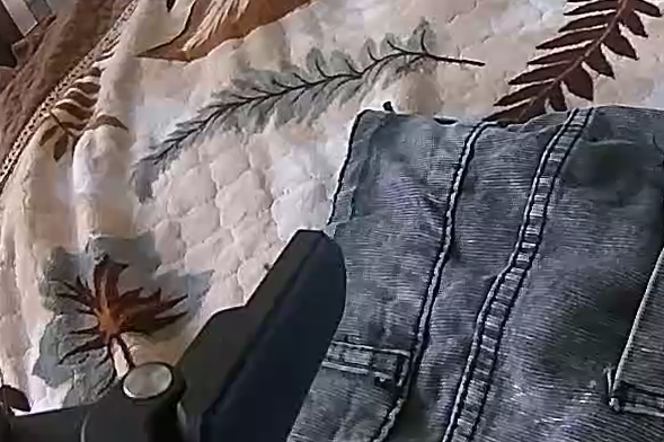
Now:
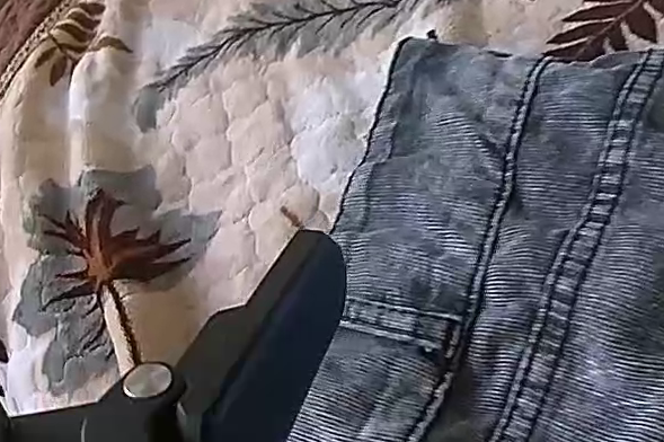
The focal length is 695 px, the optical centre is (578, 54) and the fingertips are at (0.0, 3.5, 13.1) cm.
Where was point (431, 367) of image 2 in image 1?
[385, 395]
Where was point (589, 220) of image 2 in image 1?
[513, 266]
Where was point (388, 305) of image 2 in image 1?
[350, 344]
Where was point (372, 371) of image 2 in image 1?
[337, 399]
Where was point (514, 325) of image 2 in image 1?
[452, 357]
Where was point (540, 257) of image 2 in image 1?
[472, 299]
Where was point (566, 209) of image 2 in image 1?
[496, 257]
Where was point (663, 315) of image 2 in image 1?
[573, 345]
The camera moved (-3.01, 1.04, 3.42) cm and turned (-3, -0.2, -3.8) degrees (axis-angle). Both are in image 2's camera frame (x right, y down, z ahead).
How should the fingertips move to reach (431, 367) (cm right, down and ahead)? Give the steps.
Same point in image 1: (385, 395)
Lens distortion: too large to triangulate
Estimated depth ~ 18.4 cm
Right of the camera ~ -4.3 cm
Down from the camera ~ 9.1 cm
From the fingertips = (right, down, depth) - fingertips = (-4.3, 9.1, 18.4) - (0.0, 3.5, 13.1) = (-4.3, 5.6, 5.3) cm
Would the fingertips close on that exact spot? no
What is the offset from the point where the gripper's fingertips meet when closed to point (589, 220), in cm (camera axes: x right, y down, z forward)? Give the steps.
Same point in image 1: (513, 266)
Lens distortion: small
Corrected for the turn = (513, 266) rotated by (3, 0.2, 3.8) degrees = (504, 222)
Disparity in x = 504 - 589 = -85 px
Pixels from centre = 504 - 578 = -74 px
Depth = (focal length * move right - pixels from centre * move ahead) / disparity = (695 * (-3.01) - (-74) * 3.42) / (-85) = (-2091.95 - (-253.08)) / (-85) = -1838.87 / (-85) = 21.6 cm
Right of the camera = (x - centre x) * depth / focal length = (589 - 578) * 21.6 / 695 = 0.3 cm
Down from the camera = (y - centre y) * depth / focal length = (220 - 54) * 21.6 / 695 = 5.2 cm
From the fingertips = (right, down, depth) - fingertips = (0.3, 5.2, 21.6) - (0.0, 3.5, 13.1) = (0.3, 1.7, 8.5) cm
Would the fingertips close on that exact spot? no
